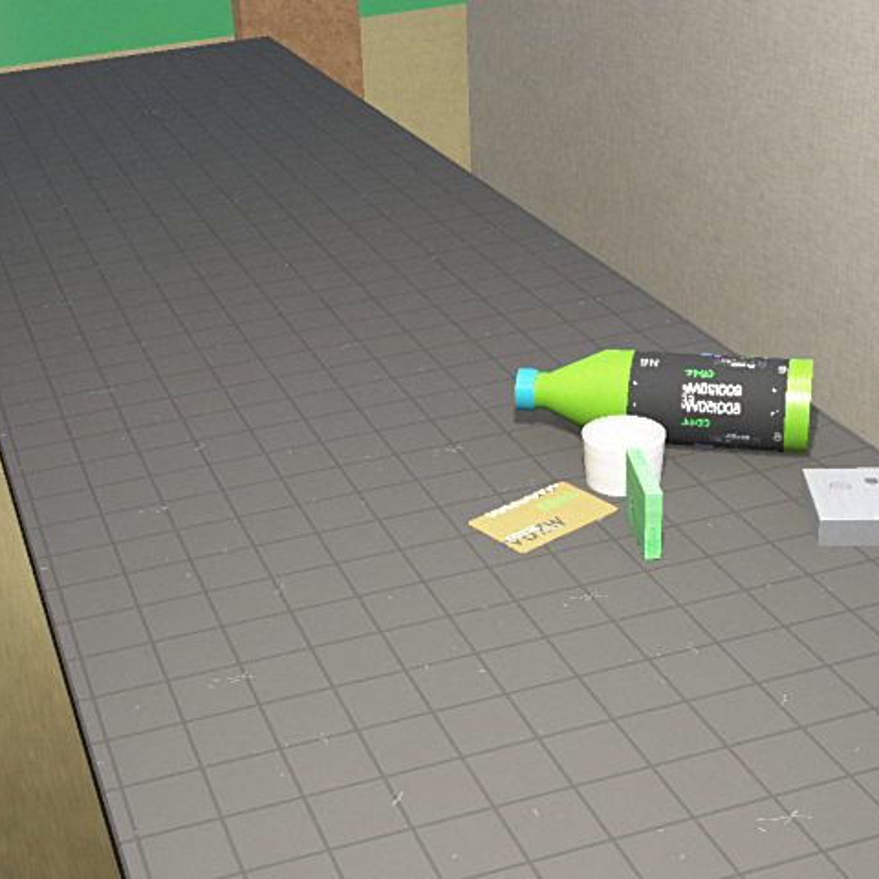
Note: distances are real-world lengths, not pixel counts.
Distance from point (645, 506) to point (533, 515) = 3.8 inches
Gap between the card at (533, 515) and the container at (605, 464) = 0.3 inches
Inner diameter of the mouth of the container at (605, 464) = 2.0 inches
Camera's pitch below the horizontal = 26°
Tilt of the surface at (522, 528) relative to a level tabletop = 0°
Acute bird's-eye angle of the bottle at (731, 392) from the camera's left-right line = 13°
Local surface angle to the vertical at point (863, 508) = 90°
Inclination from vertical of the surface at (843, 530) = 0°
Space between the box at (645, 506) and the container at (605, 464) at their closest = 0.7 inches
